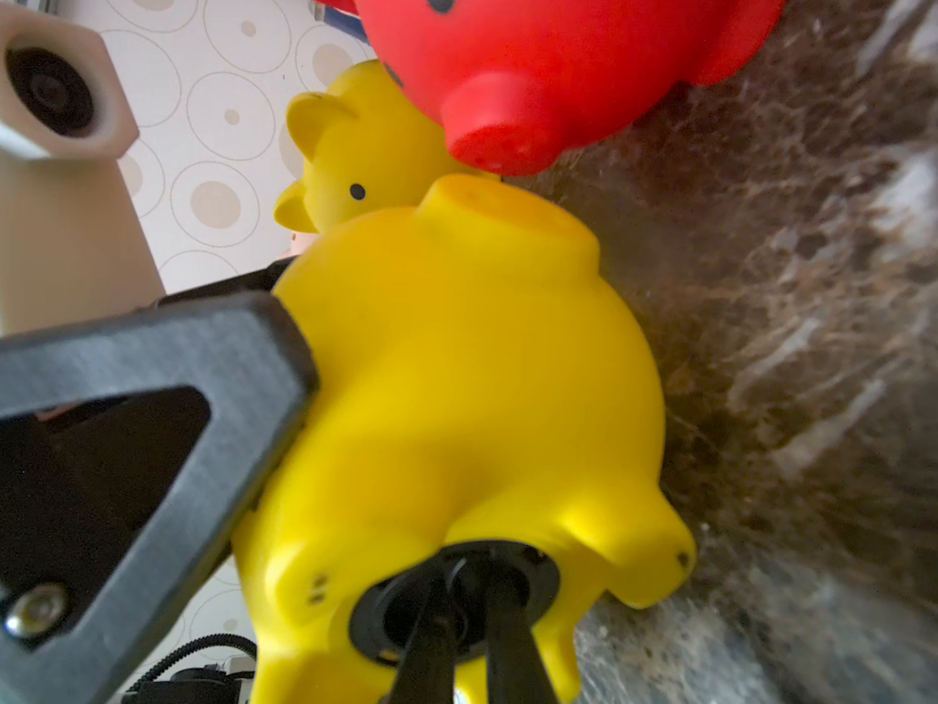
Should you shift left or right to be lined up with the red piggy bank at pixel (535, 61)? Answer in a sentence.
The side of the gripper that the red piggy bank at pixel (535, 61) is on is the right.
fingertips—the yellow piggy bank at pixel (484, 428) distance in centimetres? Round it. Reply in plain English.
Straight-line range from the fingertips to the yellow piggy bank at pixel (484, 428): 4 cm.
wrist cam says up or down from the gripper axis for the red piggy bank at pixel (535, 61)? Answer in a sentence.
For pointing at the red piggy bank at pixel (535, 61), the required shift in the wrist image is up.
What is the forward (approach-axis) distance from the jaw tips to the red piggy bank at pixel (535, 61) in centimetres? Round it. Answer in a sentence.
Measured along the approach axis, the fingertips are short of the red piggy bank at pixel (535, 61) by 5 cm.
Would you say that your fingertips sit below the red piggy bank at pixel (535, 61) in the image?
Yes.
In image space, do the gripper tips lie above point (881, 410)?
No.
